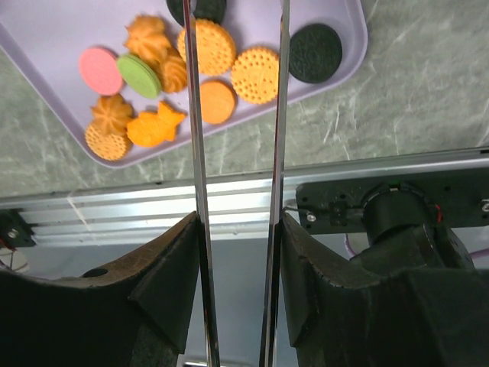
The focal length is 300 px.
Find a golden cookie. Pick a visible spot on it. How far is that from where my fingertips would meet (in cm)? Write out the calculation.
Where the fingertips would meet: pixel (239, 219), depth ≈ 14.9 cm
Golden cookie: pixel (112, 114), depth ≈ 29.6 cm
Ahead = object depth - fingertip depth = 29.6 - 14.9 = 14.7 cm
Right of the fingertips ≈ -13.1 cm
Down from the fingertips ≈ -8.6 cm
Total distance = sqrt(ahead^2 + right^2 + down^2) = sqrt(14.7^2 + (-13.1)^2 + (-8.6)^2) = 21.5 cm
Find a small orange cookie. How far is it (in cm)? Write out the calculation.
Location: (255, 68)
Edge pixels: (254, 47), (254, 103)
Span in pixels = 103 - 47 = 56 px
Real span ≈ 4.7 cm
Distance from the camera = focal length * real span / span in pixels = 300 * 4.7 / 56 = 25.2 cm
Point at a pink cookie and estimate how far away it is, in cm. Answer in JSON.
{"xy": [97, 65], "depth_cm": 28.1}
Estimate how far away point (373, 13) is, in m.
0.232
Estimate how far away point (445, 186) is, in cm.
29.7
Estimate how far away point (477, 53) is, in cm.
23.7
